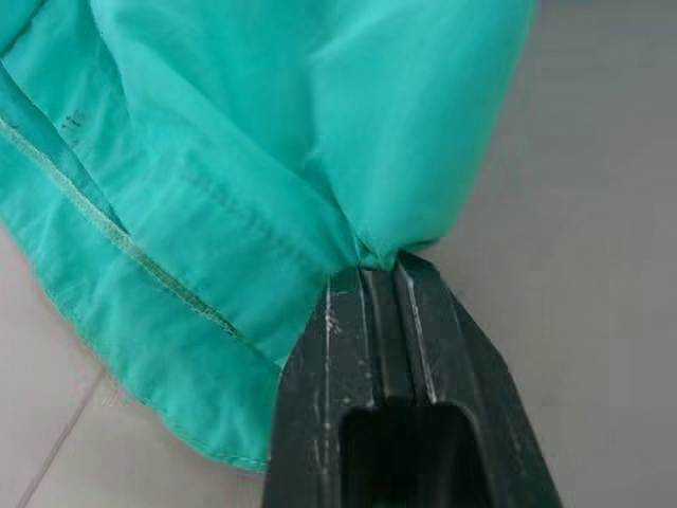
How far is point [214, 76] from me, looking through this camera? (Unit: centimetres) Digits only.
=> 10.9
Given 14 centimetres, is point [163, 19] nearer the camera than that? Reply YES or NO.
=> YES
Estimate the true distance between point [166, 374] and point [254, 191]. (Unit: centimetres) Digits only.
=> 4.7
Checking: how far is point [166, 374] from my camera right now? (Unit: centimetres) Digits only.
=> 9.7
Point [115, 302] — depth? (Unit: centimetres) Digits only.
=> 10.3
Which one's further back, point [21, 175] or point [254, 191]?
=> point [21, 175]
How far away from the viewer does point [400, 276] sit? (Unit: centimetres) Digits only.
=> 7.4
